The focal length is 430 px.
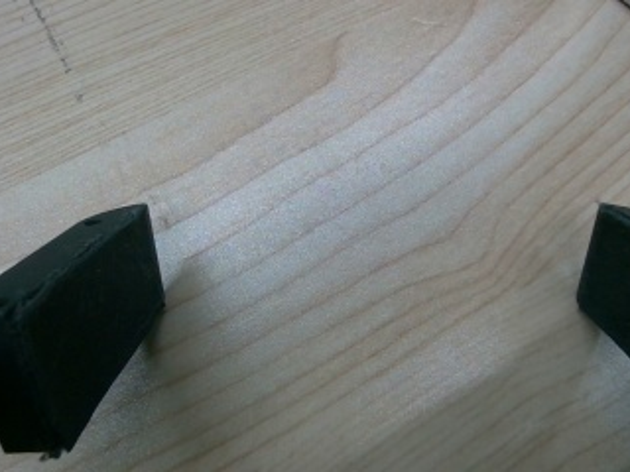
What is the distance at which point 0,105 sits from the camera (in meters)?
0.121

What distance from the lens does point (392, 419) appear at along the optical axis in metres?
0.088

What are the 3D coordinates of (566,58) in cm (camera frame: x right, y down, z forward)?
(7.4, -5.2, 12.0)

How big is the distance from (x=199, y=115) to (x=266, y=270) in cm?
4.8

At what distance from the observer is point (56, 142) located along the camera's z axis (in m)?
0.116

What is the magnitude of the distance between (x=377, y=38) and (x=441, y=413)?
0.338 feet

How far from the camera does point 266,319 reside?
0.097 meters

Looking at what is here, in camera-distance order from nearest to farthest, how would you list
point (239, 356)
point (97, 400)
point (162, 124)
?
1. point (97, 400)
2. point (239, 356)
3. point (162, 124)

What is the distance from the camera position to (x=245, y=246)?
0.339ft

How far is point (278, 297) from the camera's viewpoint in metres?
0.098

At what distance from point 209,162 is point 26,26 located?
0.243 ft

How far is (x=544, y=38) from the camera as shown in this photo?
0.123 metres

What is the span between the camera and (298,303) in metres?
0.098

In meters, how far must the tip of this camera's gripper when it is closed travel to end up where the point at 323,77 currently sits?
0.043

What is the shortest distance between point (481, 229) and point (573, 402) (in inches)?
1.68

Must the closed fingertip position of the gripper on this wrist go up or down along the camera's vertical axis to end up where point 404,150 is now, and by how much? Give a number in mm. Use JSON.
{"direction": "up", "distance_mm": 18}

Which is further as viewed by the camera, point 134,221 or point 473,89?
point 473,89

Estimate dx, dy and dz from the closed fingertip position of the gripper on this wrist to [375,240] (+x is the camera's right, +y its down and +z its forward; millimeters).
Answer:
(2, 6, -5)

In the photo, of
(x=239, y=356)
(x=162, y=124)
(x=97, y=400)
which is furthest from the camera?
(x=162, y=124)

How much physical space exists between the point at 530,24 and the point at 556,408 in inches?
4.28

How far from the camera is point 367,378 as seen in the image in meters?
0.091

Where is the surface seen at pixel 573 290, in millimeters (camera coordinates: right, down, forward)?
(61, 13, 96)

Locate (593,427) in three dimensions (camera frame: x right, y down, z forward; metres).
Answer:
(0.058, 0.040, 0.085)

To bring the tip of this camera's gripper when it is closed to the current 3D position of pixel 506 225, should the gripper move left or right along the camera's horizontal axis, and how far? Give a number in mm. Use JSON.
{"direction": "right", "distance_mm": 35}

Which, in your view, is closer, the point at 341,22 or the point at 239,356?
the point at 239,356

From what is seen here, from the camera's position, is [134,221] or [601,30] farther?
[601,30]

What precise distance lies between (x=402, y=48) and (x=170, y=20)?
70 millimetres
